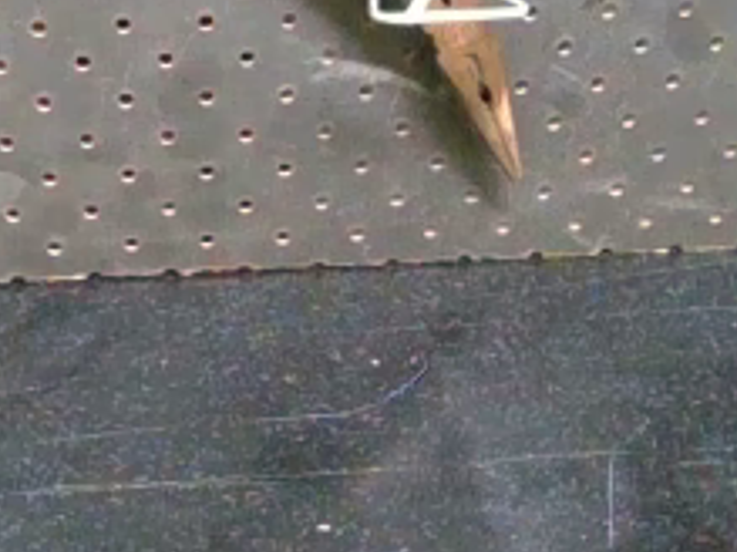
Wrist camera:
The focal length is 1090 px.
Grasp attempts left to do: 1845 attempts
(1) Would you say the spot at pixel column 233, row 230 sits under 900 millimetres away from the camera?
Solution: Yes.
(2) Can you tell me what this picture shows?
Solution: A pointed brownish object with a white piece by it extends over a grey sheet full of small holes, next to a dark, scratched, speckled surface.
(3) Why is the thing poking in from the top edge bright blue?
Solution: It isn't blue; it's brownish-orange.
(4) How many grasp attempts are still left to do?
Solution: 1845 attempts
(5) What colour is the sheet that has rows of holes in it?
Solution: It is grey.
(6) I want to know how far the spot at pixel column 657, row 112 is from the camera. Measure in millimetres. Number only.
Solution: 385
